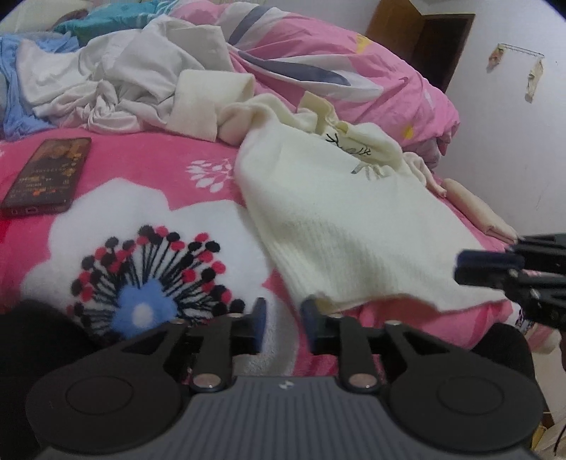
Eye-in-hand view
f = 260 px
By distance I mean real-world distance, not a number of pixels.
spatial distance pixel (463, 196) to pixel (214, 39):
74.4 centimetres
sensor-to-pixel (98, 176) distance:
20.7 centimetres
camera-nearest of pixel (214, 39) and pixel (463, 196):
pixel (214, 39)
farther object (pixel (416, 108) | pixel (475, 302)):
pixel (416, 108)
est. distance pixel (179, 190) to pixel (98, 176):
8.9 centimetres
pixel (179, 190) depth (from camera):
22.9 centimetres
distance camera to pixel (370, 139):
48.5 centimetres
